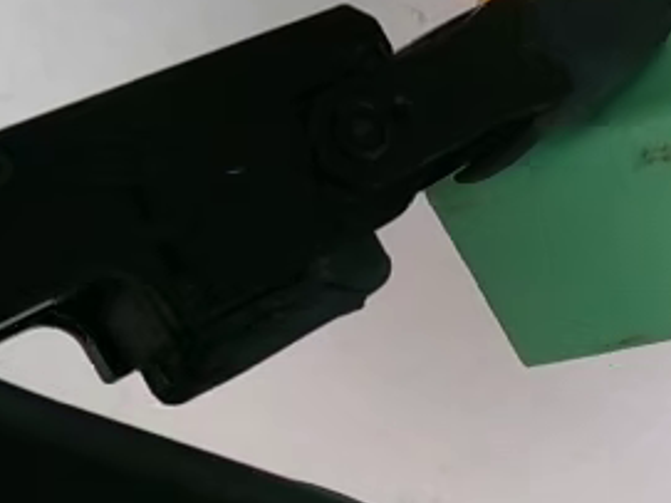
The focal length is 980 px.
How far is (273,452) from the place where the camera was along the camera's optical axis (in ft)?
1.554

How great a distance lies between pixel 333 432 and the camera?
0.452 metres

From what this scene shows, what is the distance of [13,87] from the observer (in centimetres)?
35.0

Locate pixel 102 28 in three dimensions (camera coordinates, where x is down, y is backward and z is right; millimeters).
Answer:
(-69, -324, -72)

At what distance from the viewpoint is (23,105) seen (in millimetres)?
354

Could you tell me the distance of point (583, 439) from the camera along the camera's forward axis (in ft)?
1.372

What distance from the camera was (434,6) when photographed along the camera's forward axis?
28.9 centimetres

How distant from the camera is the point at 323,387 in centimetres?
43.0

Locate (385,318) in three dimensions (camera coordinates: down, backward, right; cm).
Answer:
(2.7, -39.0, 2.0)

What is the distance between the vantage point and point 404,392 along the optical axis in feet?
1.383

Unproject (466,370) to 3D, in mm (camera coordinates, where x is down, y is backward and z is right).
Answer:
(50, -401, 55)

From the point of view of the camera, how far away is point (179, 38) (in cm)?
31.9
